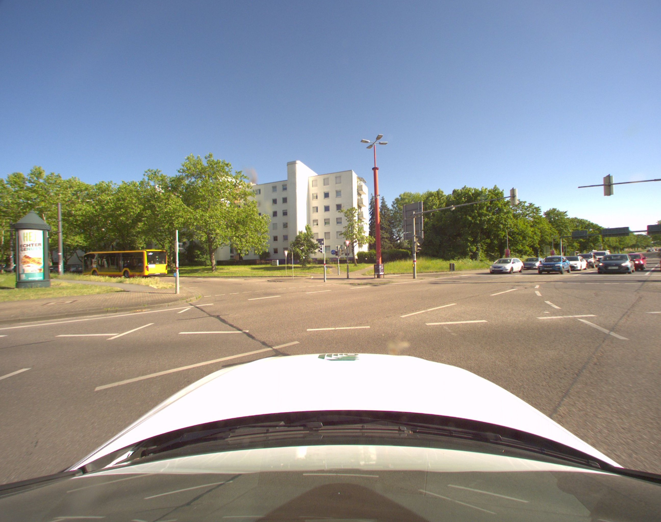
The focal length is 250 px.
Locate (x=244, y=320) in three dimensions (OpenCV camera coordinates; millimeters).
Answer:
(-2580, 1729, 7070)

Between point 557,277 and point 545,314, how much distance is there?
544 inches

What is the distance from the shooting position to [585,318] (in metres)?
5.82

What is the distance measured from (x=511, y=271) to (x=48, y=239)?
37073mm

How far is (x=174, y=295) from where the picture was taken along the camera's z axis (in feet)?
43.5

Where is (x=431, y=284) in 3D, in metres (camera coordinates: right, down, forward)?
(5.94, 1.54, 15.30)

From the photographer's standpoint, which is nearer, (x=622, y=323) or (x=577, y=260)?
(x=622, y=323)

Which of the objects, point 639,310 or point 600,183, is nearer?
point 639,310

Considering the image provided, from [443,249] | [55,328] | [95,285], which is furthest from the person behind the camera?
[443,249]

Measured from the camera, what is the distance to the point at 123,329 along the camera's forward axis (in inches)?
258

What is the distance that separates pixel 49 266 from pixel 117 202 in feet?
57.8

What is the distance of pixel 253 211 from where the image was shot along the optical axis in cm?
3927

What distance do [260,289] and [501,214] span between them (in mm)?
36904

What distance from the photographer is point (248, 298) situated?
11.6 metres

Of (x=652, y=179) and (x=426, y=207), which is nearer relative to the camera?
(x=652, y=179)

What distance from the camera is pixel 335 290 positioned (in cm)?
1366

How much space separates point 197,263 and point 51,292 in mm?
44321

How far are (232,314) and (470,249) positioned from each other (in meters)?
39.7

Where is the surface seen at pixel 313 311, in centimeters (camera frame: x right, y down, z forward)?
(-71, 166, 808)

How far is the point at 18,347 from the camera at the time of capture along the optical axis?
17.1ft

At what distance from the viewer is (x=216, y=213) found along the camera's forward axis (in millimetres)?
29969

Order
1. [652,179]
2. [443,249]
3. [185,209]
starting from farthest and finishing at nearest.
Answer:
[443,249] > [185,209] > [652,179]

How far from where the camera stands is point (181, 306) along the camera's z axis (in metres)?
10.1
